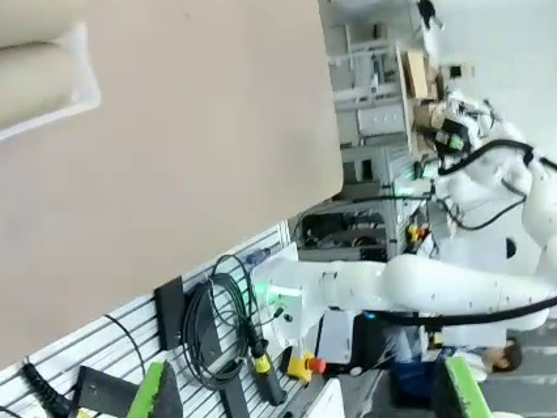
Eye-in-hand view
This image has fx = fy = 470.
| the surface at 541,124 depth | 431.8 cm |
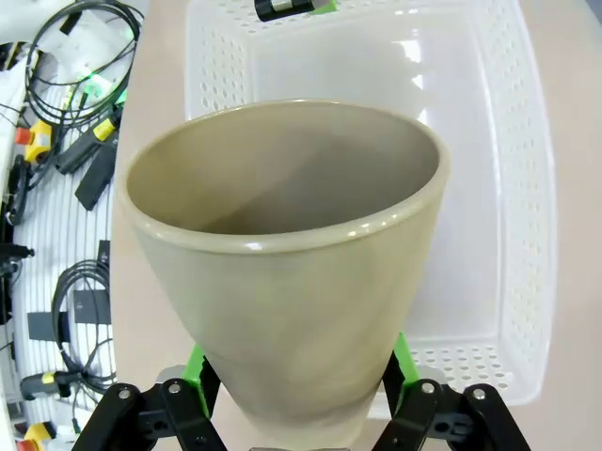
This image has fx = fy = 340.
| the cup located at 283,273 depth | 6.1 cm |
